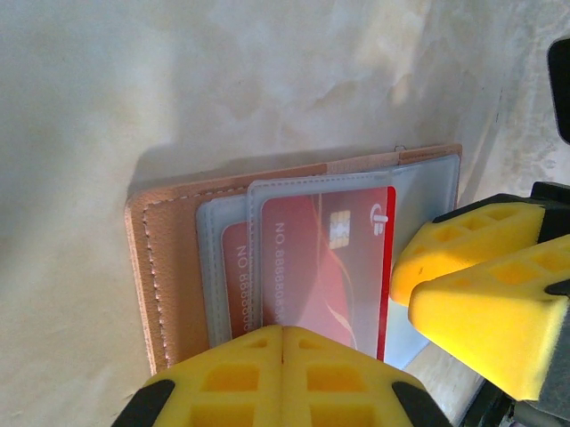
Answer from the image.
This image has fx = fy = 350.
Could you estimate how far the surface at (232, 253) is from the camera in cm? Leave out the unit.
8.4

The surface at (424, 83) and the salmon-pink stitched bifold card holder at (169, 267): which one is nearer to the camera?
salmon-pink stitched bifold card holder at (169, 267)

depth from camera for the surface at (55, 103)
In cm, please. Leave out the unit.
6.1

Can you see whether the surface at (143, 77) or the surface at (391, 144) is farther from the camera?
surface at (391, 144)

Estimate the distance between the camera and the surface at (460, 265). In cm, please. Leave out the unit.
13.1

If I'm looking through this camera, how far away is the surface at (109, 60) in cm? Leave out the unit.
6.5

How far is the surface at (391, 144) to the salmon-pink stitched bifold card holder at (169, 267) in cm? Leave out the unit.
9.8

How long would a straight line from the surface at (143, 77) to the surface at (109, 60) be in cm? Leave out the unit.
0.7

